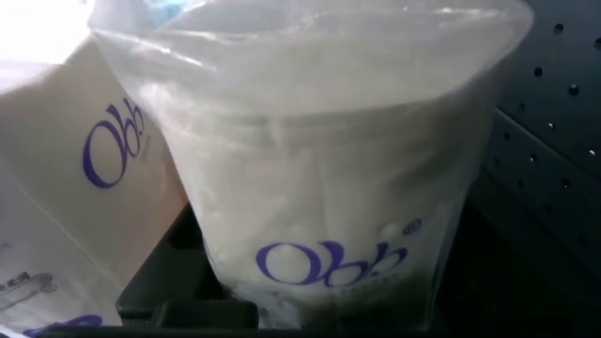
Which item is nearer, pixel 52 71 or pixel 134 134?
pixel 52 71

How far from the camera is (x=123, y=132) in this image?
109mm

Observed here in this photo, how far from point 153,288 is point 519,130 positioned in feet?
0.829

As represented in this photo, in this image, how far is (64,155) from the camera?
0.088 metres

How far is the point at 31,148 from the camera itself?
0.263 feet

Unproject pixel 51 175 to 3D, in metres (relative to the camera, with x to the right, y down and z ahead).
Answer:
(-0.067, 0.000, 0.086)

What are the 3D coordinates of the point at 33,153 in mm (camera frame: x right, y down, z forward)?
(-68, -5, 81)

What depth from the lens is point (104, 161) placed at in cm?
10.1

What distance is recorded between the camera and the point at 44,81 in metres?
0.080

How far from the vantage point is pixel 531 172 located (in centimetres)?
21.6

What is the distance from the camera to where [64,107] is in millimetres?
85

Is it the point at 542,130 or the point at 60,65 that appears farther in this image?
the point at 542,130

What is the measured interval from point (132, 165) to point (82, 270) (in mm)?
38

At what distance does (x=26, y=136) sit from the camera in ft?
0.258

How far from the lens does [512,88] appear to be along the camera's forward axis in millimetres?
223

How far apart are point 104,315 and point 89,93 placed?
0.273ft

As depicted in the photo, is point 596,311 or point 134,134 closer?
point 134,134

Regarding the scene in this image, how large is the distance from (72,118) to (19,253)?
0.134 ft

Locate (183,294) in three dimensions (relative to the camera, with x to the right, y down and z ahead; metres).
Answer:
(-0.026, 0.029, 0.073)

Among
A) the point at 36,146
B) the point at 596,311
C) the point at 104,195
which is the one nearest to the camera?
the point at 36,146

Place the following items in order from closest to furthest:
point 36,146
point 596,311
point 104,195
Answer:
point 36,146 < point 104,195 < point 596,311

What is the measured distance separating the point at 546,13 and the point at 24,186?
275mm

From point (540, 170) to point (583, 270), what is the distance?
0.066m
